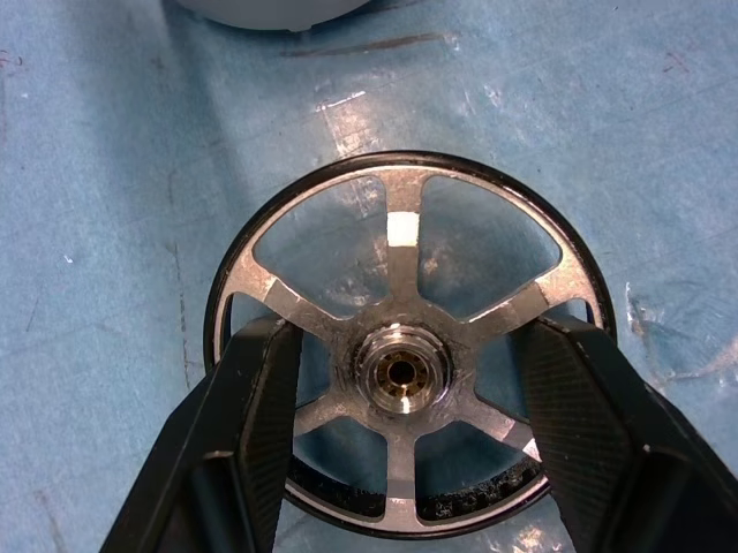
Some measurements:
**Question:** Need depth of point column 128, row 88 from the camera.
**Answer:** That's 12.7 cm.

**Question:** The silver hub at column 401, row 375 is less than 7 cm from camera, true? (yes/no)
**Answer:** no

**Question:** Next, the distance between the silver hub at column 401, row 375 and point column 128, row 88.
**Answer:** I'd say 11.2 cm.

